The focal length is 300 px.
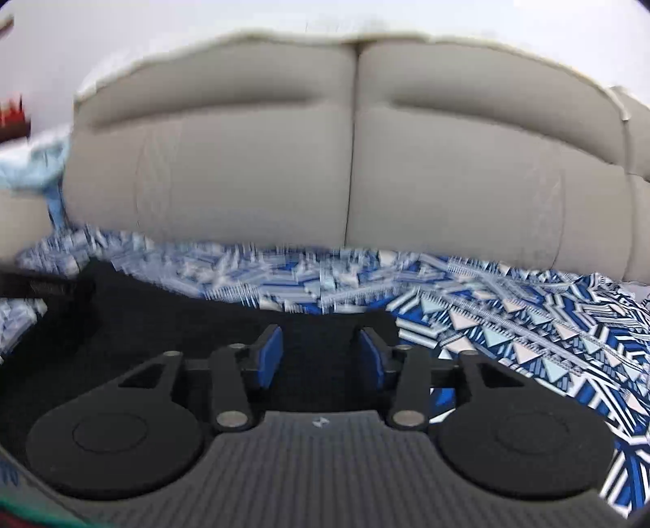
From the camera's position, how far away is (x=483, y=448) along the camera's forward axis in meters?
0.045

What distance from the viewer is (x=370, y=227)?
1.537 ft

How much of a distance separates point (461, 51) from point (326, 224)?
1.311 feet

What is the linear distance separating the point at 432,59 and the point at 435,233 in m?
0.307

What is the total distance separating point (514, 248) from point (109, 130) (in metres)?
0.818

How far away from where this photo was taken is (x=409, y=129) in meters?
0.443

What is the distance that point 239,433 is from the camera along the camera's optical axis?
0.174ft

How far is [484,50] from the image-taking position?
0.392 m

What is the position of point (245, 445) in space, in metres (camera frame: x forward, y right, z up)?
(0.050, -0.015, -0.035)

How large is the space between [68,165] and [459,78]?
84.9 centimetres

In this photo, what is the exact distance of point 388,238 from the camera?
1.528 feet

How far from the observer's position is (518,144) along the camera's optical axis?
0.409 m

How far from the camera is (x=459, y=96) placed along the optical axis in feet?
1.386

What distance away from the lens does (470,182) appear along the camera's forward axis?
0.425 m

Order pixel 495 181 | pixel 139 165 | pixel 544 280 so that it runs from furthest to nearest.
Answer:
pixel 139 165, pixel 495 181, pixel 544 280

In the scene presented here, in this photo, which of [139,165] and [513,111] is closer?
[513,111]

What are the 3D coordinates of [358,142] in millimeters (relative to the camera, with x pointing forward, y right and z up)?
(463, 58, 193)

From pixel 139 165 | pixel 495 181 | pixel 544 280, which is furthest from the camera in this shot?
pixel 139 165

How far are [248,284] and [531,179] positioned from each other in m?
0.461

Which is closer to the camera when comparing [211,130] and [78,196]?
[211,130]

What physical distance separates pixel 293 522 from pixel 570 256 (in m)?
0.576

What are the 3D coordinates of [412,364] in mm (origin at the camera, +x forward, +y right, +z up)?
(85, 27, -30)

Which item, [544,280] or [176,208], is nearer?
[544,280]
